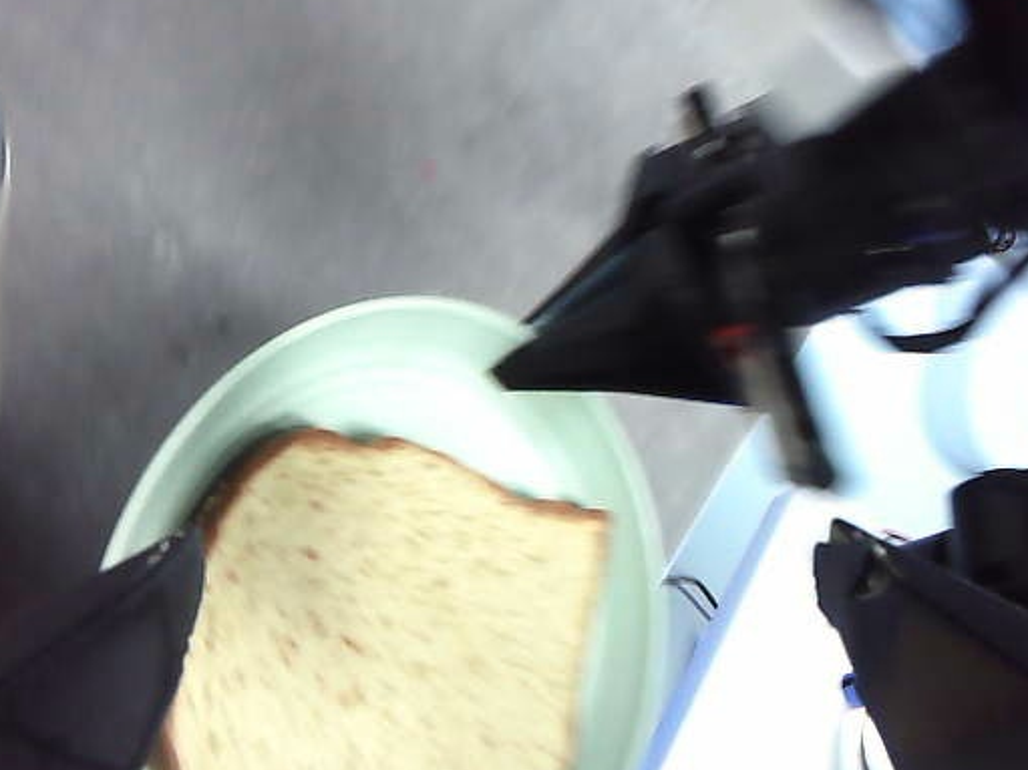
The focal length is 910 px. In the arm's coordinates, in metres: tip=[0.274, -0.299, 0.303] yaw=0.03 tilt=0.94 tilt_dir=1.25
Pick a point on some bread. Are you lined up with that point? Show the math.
Bread: pixel (391, 650)
Spot straight below the gripper: (299, 701)
Gap right in the image ≈ 0.024 m
Gap up in the image ≈ 0.015 m
Image right, in the arm's axes = (cos(yaw), sin(yaw)) = (cos(0.03), sin(0.03)) = (1.000, 0.030)
Image up, in the arm's axes = (-sin(yaw), cos(yaw)) = (-0.030, 1.000)
Move = gap right · image right + gap up · image up = 0.024 · (1.000, 0.030) + 0.015 · (-0.030, 1.000) = (0.024, 0.016) m
Goal = tip + move = (0.274, -0.299) + (0.024, 0.016) = (0.298, -0.283) m
Length of the move = √(0.024² + 0.016²) = 0.029 m
Lined up (within 0.02 m)? 0.029 ≥ 0.02, so no
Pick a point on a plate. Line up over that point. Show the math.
Plate: pixel (363, 338)
Spot straight below the gripper: (299, 701)
Gap right in the image ≈ 0.004 m
Gap up in the image ≈ 0.101 m
Image right, in the arm's axes = (cos(yaw), sin(yaw)) = (cos(0.03), sin(0.03)) = (1.000, 0.030)
Image up, in the arm's axes = (-sin(yaw), cos(yaw)) = (-0.030, 1.000)
Move = gap right · image right + gap up · image up = 0.004 · (1.000, 0.030) + 0.101 · (-0.030, 1.000) = (0.001, 0.101) m
Goal = tip + move = (0.274, -0.299) + (0.001, 0.101) = (0.275, -0.198) m
Length of the move = √(0.001² + 0.101²) = 0.101 m
Lined up to begin with (within 0.02 m)? 0.101 ≥ 0.02, so no
